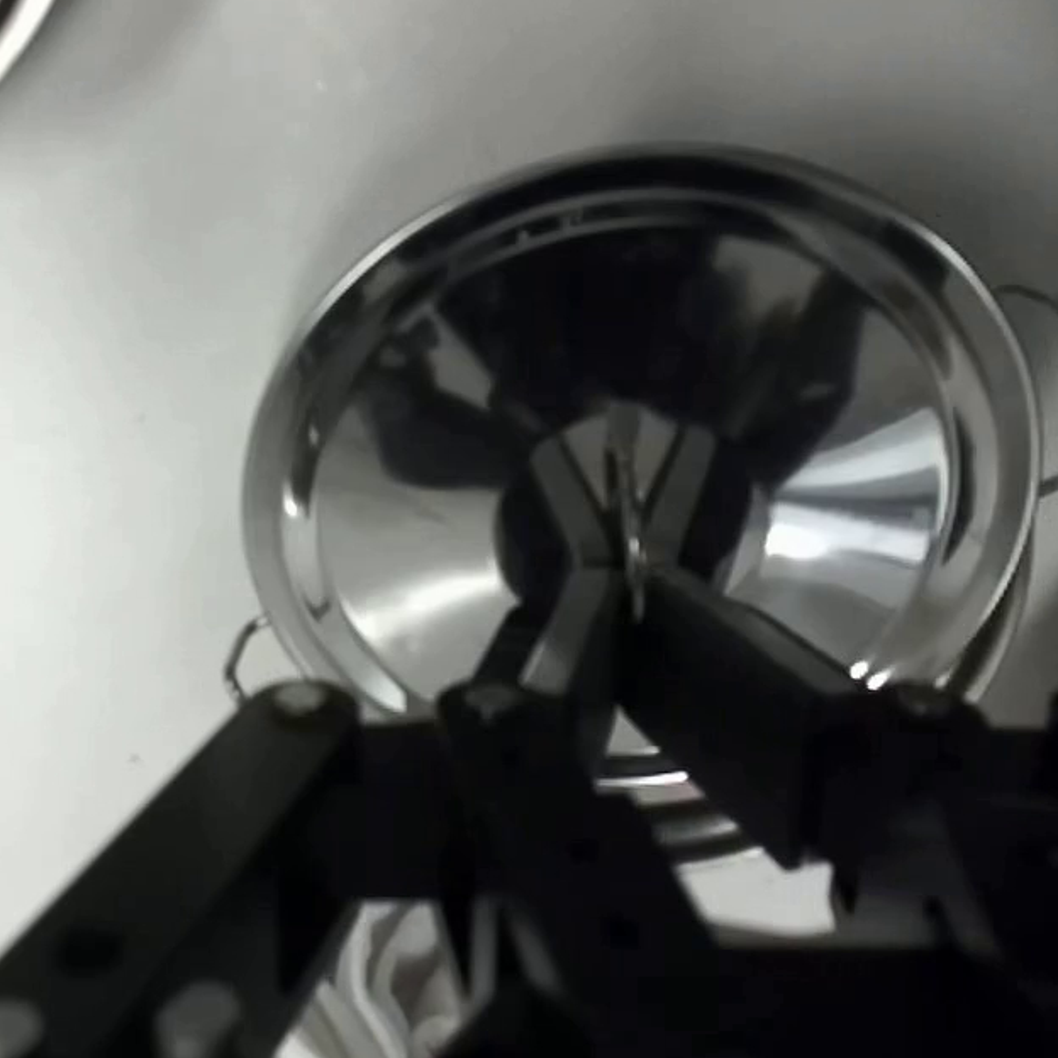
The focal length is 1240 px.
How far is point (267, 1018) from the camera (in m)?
0.113
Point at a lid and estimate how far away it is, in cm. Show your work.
Location: (668, 326)
Opposite edges: (251, 444), (1035, 404)
Span in pixels = √((1035 − 251)² + (444 − 404)²) = 785 px
Actual span ≈ 11.4 cm
Distance from the camera = focal length × actual span ÷ span in pixels = 1240 × 11.4 ÷ 785 = 18.0 cm
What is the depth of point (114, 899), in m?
0.097
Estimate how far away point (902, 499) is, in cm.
18.4
